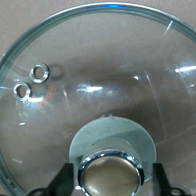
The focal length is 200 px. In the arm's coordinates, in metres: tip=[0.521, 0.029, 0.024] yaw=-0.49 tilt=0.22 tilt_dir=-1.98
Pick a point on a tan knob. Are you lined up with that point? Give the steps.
Tan knob: at (112, 178)
Spot straight below the gripper: (112, 172)
Error right in the image: about 0.002 m
Error up in the image: about 0.024 m (measured in the arm's xy plane; from this camera angle, the point appears below the landing spot)
Image right, in the arm's axes = (cos(yaw), sin(yaw)) = (cos(-0.49), sin(-0.49)) = (0.882, -0.471)
Image up, in the arm's axes = (-sin(yaw), cos(yaw)) = (0.471, 0.882)
Move = error right * image right + error up * image up = 0.002 * (0.882, -0.471) + 0.024 * (0.471, 0.882) = (0.013, 0.020) m
New position = tip + move = (0.521, 0.029) + (0.013, 0.020) = (0.534, 0.049) m
Distance to move = sqrt(0.013^2 + 0.020^2) = 0.024 m
Lined up (within 0.02 m)? 0.024 >= 0.02, so no
